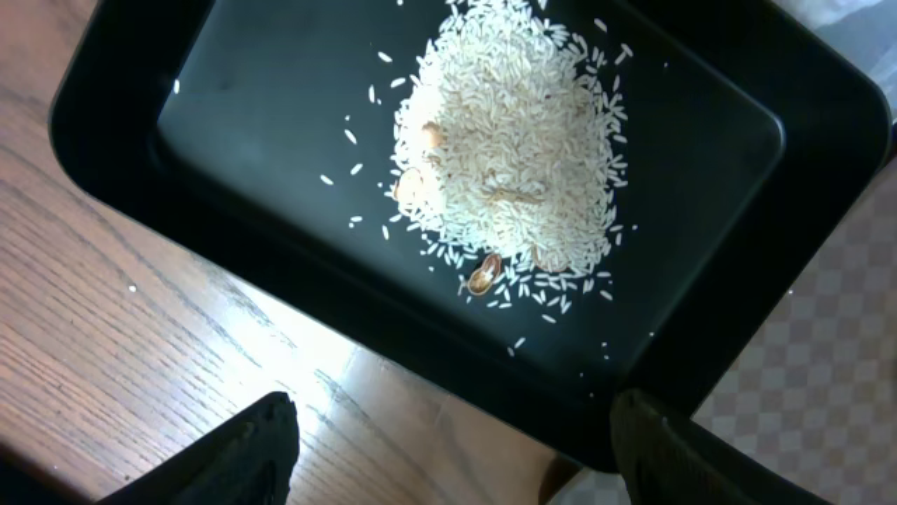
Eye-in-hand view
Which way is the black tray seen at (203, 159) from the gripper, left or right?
left

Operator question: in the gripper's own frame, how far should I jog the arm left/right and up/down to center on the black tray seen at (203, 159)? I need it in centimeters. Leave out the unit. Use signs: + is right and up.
-10.8, 2.2

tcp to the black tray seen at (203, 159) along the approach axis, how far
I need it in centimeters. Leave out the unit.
12.5

